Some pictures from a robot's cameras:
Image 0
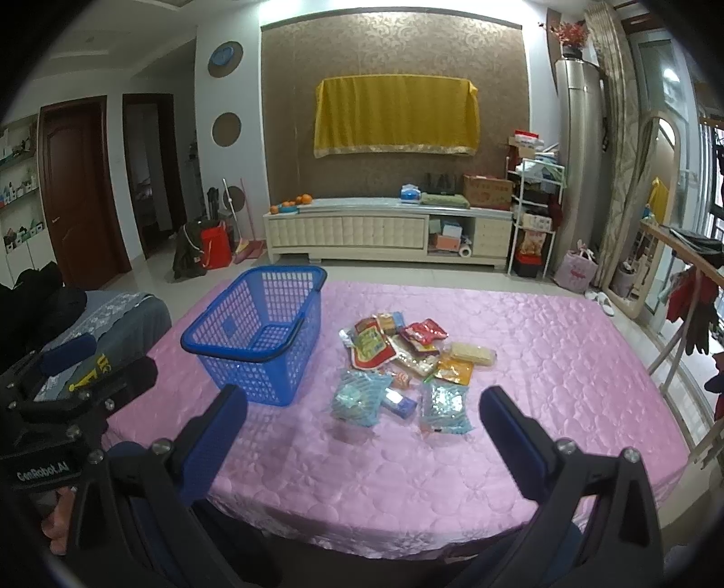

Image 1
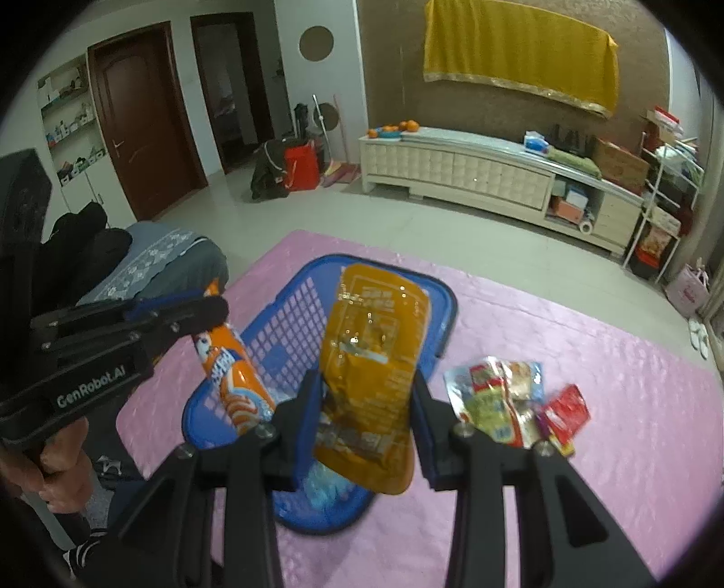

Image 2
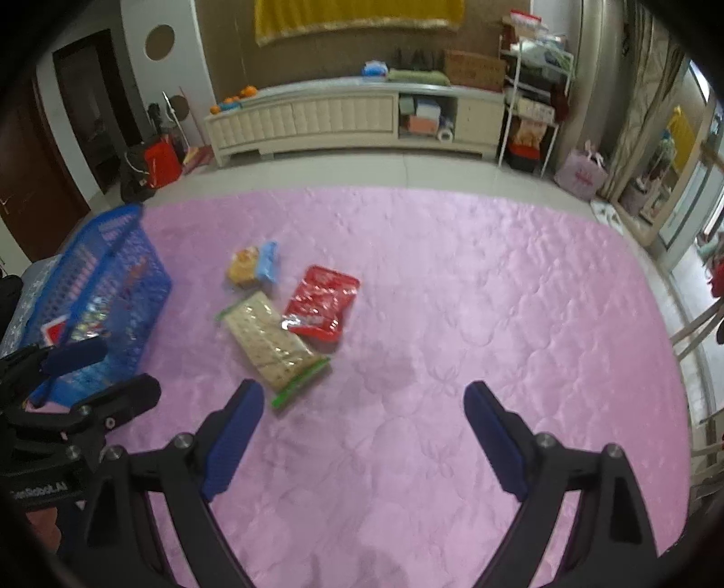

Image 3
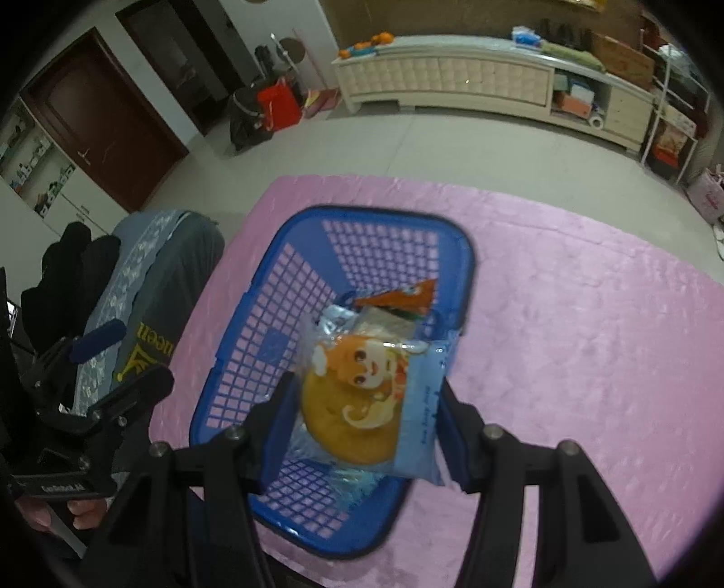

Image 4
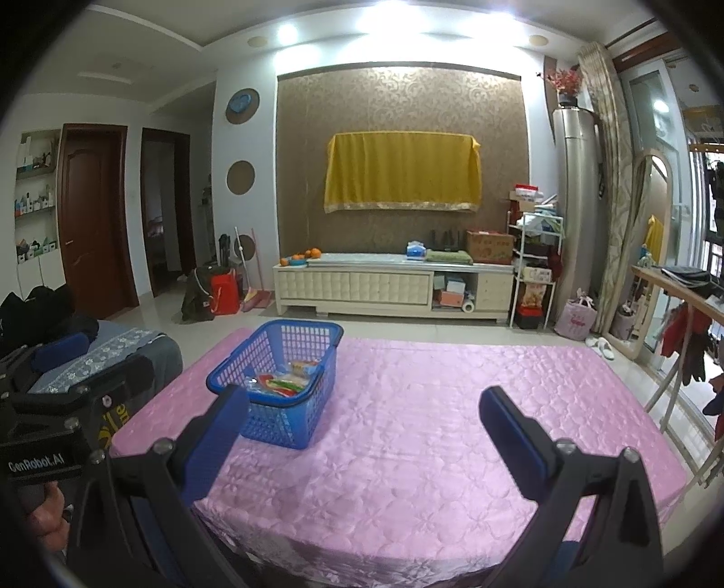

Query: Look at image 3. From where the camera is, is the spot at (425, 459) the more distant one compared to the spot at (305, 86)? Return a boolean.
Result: False
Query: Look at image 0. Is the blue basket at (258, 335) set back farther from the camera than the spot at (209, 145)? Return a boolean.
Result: False
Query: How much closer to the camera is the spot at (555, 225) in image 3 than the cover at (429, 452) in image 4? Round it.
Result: 4 inches
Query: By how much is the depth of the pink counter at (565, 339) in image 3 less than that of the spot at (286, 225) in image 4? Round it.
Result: 75 inches
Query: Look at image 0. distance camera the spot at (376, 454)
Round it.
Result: 12 inches
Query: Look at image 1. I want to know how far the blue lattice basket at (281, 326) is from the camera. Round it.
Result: 12 inches
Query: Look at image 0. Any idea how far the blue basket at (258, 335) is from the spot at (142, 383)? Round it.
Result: 18 inches
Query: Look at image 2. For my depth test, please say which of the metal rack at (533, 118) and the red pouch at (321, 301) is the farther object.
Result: The metal rack
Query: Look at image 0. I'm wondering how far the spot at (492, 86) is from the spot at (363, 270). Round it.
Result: 66 inches
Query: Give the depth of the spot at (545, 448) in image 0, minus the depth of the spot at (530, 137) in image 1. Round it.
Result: -39 inches
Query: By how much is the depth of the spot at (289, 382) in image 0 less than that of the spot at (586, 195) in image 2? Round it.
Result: 28 inches
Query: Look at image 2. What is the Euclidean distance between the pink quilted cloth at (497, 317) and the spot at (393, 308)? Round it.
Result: 4 inches
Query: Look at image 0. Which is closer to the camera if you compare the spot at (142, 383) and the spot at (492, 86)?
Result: The spot at (142, 383)
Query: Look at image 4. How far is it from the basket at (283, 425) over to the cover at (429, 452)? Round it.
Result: 9 inches
